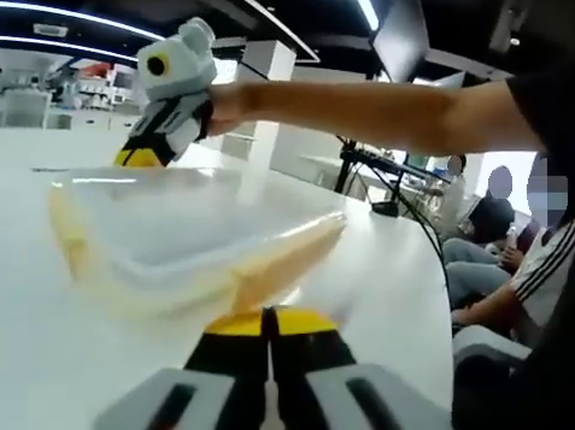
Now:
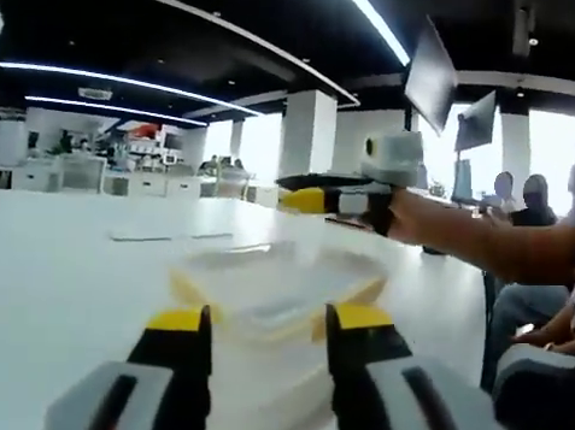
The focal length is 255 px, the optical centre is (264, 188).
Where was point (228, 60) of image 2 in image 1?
[190, 1]
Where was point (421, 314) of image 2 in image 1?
[373, 281]
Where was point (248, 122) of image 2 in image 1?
hidden
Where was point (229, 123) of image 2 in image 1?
hidden
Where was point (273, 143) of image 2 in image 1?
hidden
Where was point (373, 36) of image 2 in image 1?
out of view
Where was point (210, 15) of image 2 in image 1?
out of view
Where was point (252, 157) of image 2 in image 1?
hidden
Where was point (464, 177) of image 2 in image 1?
hidden
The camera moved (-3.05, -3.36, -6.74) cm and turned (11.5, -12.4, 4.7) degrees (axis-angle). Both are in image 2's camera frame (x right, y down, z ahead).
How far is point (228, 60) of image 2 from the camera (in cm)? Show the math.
Same point in image 1: (190, 1)
Lens distortion: too large to triangulate
Depth ~ 364.2 cm
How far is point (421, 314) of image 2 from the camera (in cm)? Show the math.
Same point in image 1: (373, 281)
Lens distortion: too large to triangulate
Depth ~ 26.9 cm
